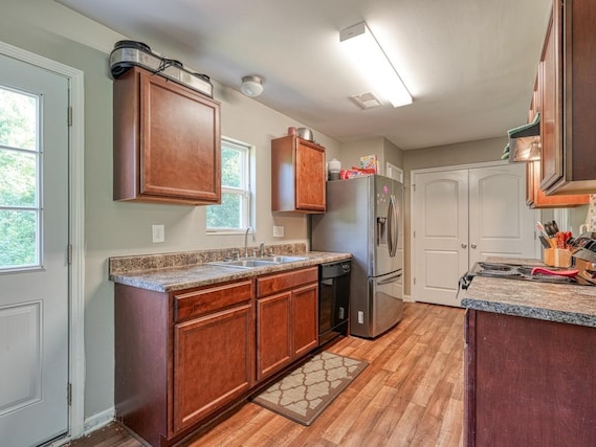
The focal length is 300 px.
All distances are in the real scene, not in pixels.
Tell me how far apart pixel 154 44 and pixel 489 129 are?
378 cm

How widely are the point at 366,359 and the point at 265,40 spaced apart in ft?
8.66

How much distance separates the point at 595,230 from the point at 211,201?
99.7 inches

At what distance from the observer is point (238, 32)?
6.42 ft

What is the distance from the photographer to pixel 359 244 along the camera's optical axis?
127 inches

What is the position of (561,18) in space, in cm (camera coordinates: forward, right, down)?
(104, 92, -72)

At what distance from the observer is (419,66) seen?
2.31 m

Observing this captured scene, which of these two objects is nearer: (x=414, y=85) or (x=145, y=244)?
(x=145, y=244)

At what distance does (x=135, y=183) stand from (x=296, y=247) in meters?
1.94

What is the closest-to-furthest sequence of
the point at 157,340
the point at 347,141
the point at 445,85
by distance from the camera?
the point at 157,340 < the point at 445,85 < the point at 347,141

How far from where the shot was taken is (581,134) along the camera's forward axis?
98 centimetres

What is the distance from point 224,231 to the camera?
2.71 meters

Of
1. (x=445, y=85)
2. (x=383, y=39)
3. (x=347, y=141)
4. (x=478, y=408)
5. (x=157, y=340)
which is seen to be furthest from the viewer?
(x=347, y=141)

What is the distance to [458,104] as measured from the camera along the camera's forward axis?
300 cm

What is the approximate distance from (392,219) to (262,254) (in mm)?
1546

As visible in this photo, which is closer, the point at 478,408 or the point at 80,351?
the point at 478,408

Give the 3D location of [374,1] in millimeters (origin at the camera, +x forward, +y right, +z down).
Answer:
(1658, 420, -1216)

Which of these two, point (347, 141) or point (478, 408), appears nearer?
point (478, 408)

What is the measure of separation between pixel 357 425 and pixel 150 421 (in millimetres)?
1167

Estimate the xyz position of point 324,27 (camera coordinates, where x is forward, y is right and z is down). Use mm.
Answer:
(1880, 163, -1210)

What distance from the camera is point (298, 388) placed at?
2.21m

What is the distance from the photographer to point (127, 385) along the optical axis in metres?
1.83

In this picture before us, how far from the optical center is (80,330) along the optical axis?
178 centimetres
